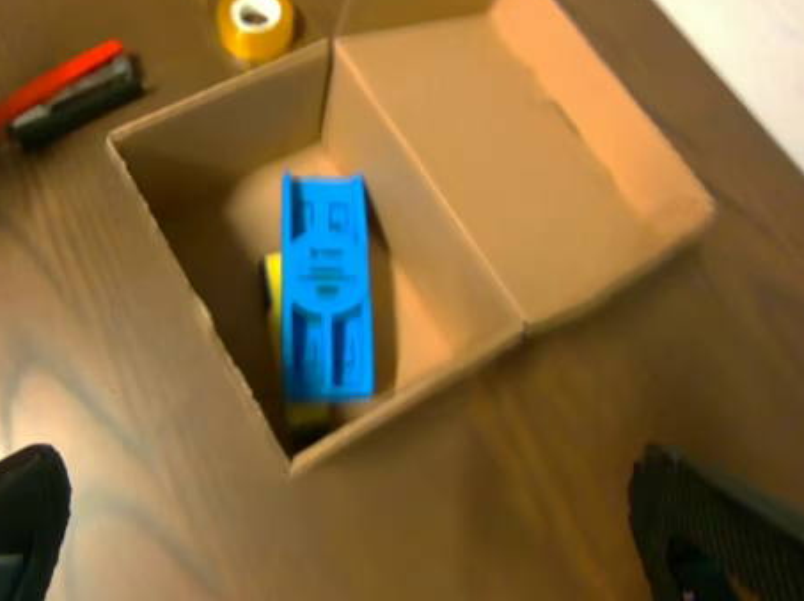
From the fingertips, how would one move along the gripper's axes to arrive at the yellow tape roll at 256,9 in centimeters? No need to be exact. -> Left: 7 cm / up: 8 cm / forward: 40 cm.
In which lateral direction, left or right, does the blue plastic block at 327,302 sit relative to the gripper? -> Left.
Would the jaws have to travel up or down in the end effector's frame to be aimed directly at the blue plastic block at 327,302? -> Down.
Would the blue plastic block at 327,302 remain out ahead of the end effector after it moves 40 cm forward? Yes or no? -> No.
